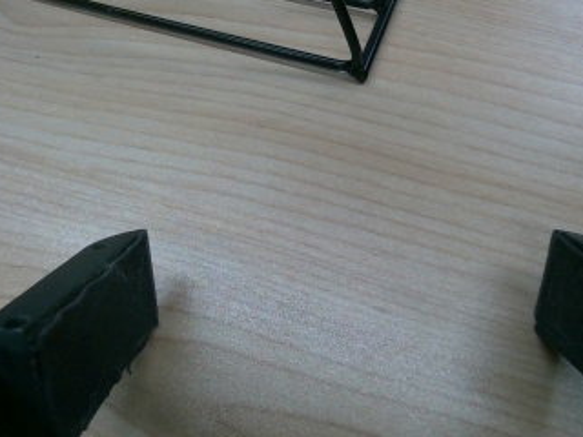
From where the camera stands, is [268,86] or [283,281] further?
[268,86]

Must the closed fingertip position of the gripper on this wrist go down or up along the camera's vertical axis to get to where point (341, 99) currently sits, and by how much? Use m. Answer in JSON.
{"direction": "up", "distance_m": 0.045}

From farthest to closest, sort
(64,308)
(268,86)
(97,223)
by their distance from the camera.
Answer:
(268,86)
(97,223)
(64,308)

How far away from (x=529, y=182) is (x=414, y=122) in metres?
0.04

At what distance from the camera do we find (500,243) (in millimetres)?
102

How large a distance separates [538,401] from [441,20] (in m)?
0.13

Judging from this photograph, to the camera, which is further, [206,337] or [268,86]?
[268,86]

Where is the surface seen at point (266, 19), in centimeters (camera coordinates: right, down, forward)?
(-0.9, -7.4, 14.6)

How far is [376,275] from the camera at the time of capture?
99 millimetres

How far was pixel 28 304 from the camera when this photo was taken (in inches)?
2.27

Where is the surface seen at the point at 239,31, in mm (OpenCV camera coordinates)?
(-19, -67, 143)

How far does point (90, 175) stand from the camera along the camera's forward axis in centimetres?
11.7

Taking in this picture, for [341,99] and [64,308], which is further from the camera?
[341,99]

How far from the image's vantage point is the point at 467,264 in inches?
3.92

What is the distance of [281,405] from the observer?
0.286ft

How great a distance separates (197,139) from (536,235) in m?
0.10

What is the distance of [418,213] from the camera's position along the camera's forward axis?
107 millimetres

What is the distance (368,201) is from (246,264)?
38mm

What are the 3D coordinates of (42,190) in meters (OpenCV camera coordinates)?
(-0.071, -0.008, 0.116)

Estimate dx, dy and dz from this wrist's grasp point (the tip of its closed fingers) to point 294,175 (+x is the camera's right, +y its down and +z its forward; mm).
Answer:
(-13, -19, 2)

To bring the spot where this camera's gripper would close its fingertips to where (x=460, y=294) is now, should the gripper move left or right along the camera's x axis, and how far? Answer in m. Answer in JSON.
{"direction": "right", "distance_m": 0.027}

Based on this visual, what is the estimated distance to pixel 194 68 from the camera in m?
0.14

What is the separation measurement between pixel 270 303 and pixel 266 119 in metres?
0.06

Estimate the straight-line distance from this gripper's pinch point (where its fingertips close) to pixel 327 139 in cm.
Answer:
3.2

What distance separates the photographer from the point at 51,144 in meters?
0.12

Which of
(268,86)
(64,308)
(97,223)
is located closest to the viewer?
(64,308)

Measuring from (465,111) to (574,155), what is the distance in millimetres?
34
